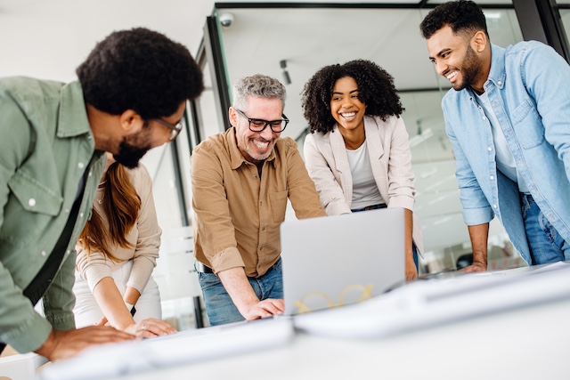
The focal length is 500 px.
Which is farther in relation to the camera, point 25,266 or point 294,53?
point 294,53

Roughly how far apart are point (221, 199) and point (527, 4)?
2.21 m

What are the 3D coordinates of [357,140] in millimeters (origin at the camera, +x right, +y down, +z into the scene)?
(321, -220, 2205)

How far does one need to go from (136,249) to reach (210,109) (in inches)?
83.8

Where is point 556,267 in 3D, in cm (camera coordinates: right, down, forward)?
(61, 17, 113)

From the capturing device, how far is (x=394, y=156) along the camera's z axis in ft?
7.13

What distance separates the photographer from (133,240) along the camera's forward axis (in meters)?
1.94

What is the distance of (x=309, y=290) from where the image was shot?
1.04m

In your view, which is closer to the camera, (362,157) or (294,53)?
(362,157)

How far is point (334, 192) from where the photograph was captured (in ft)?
6.74

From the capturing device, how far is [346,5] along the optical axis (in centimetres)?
387

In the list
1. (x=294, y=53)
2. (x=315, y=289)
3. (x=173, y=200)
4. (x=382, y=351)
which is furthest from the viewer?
(x=173, y=200)

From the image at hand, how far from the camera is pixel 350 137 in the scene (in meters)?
2.20

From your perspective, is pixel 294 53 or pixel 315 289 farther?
pixel 294 53

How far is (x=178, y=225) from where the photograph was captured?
5.07m

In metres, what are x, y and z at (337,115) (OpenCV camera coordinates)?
(0.23, -0.33, 2.20)

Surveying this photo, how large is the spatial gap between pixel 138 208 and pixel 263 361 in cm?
138

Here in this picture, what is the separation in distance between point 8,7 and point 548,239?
133 inches

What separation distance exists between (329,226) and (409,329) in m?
0.42

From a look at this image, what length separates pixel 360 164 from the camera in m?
2.19

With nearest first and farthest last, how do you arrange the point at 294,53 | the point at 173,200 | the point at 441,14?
the point at 441,14, the point at 294,53, the point at 173,200

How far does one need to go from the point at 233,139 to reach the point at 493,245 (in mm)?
3163

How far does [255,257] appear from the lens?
1.94 m
